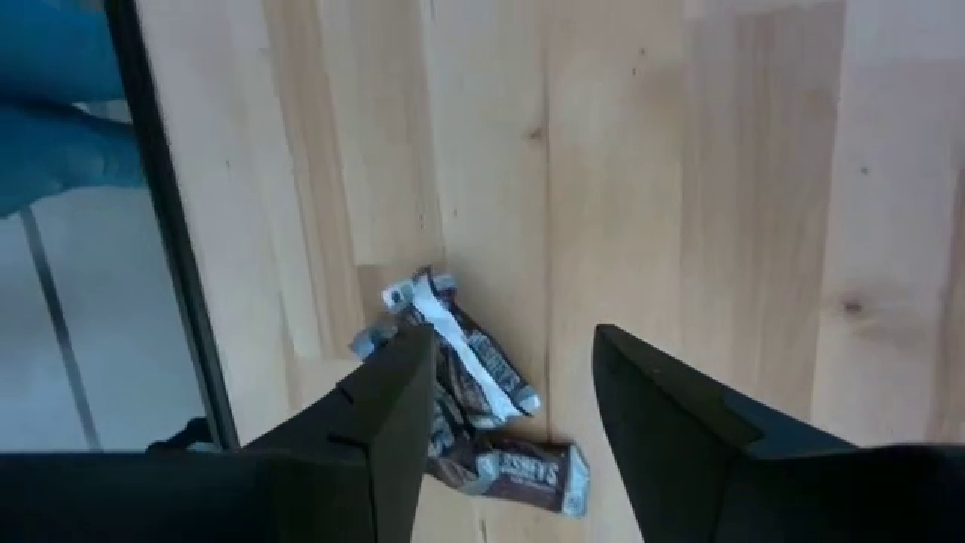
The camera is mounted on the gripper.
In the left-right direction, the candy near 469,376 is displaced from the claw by 0.6 inches left.
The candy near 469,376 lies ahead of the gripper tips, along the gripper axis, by 2.7 inches.
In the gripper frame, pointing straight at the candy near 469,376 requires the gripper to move down.
